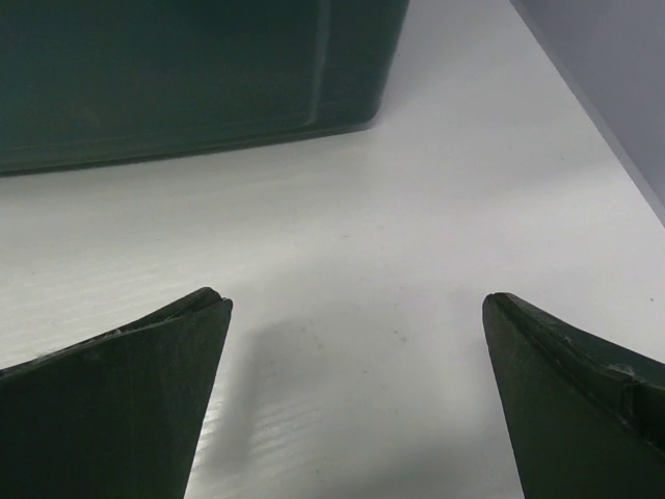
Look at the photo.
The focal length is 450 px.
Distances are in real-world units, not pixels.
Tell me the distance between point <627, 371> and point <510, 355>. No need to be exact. 4 centimeters.
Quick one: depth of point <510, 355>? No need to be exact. 12 centimeters.
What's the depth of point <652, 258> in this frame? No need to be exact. 22 centimeters.
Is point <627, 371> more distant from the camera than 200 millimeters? Nope.
